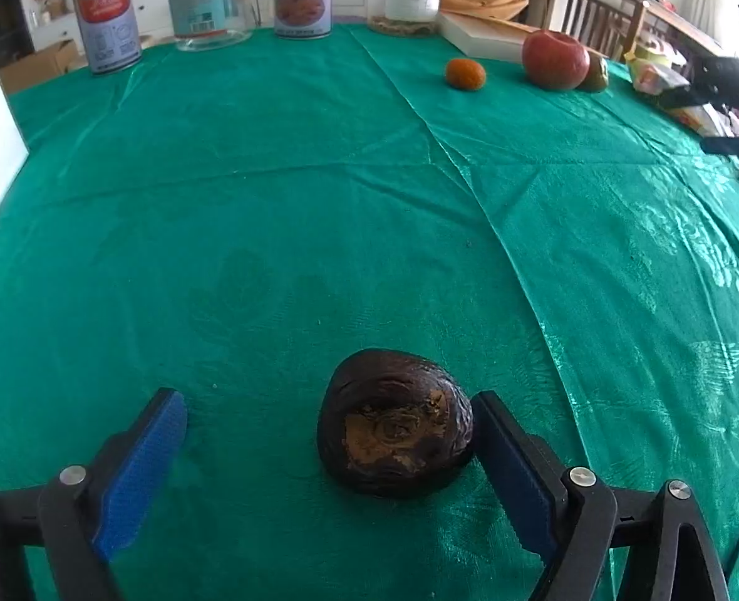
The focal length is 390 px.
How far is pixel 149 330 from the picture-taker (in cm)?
12.5

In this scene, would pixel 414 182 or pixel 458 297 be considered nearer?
pixel 458 297

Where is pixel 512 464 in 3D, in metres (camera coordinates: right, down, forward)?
(0.036, 0.040, 0.085)

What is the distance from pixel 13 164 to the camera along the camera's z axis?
0.172m

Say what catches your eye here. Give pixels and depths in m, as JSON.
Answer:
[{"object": "dark wrinkled fruit", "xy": [396, 423], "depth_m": 0.091}]

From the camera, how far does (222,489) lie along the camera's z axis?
97mm

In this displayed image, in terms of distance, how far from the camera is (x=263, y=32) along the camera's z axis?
34.5 cm

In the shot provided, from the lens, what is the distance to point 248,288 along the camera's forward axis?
5.51 inches

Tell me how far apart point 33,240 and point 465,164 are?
0.240 metres

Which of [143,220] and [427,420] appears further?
[143,220]

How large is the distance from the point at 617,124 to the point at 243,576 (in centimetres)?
41.5

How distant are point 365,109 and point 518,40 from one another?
0.251 meters

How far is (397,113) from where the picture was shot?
0.230 m

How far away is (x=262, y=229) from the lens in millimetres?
158

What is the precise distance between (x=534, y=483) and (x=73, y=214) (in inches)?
8.94

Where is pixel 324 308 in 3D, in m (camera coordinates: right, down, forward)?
(-0.016, 0.003, 0.138)

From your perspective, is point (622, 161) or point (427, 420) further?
point (622, 161)

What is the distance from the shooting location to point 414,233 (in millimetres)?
164
